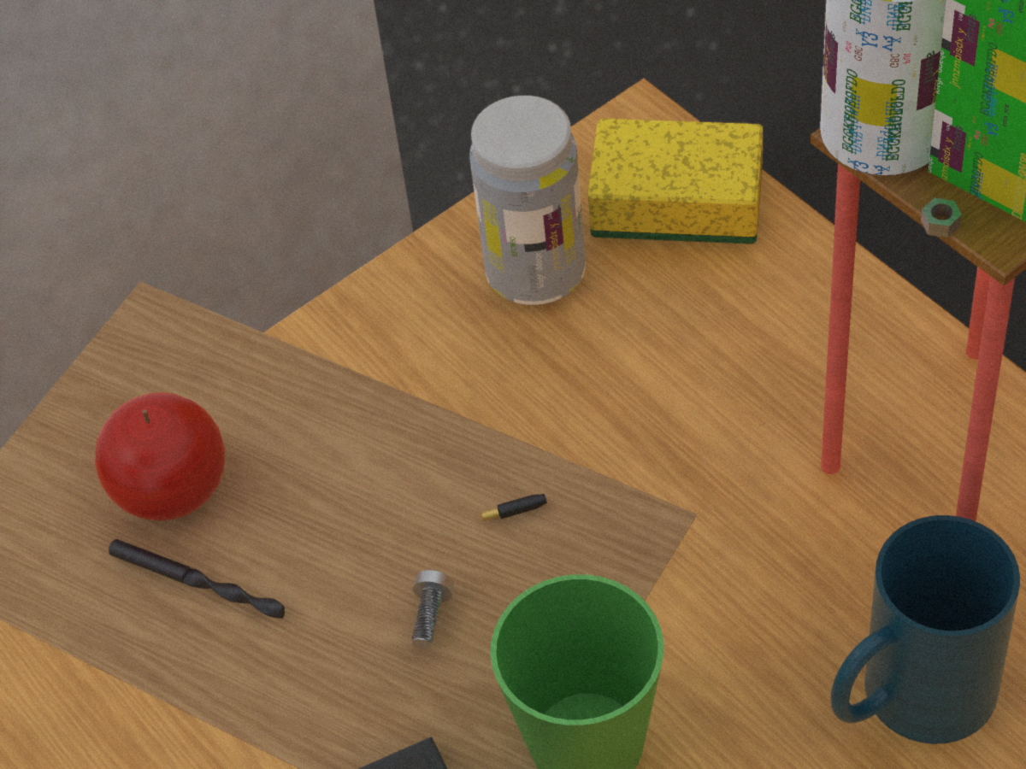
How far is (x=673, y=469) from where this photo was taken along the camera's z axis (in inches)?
52.28

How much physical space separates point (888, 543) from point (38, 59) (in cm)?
79.7

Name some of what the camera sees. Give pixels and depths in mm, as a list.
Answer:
- bolt (430,601): 1265 mm
- cup (580,671): 1222 mm

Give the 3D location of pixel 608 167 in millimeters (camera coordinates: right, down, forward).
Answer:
(61, -138, 1423)

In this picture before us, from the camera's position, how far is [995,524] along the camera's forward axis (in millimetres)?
1288

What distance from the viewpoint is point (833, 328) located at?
121.0cm

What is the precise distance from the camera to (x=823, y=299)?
139.7cm

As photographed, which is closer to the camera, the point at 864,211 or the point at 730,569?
the point at 730,569

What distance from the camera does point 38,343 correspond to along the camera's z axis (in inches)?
71.99

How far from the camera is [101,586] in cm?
130.8

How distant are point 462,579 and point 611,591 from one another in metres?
0.149

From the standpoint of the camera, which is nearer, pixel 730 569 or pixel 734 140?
pixel 730 569

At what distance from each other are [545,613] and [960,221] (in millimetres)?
306

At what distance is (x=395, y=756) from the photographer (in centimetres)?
121.1

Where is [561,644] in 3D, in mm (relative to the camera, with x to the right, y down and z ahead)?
(26, 140, 1203)

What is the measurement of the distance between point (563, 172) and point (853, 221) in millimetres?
239

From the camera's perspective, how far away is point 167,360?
4.617 feet

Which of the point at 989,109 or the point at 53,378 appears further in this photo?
the point at 53,378
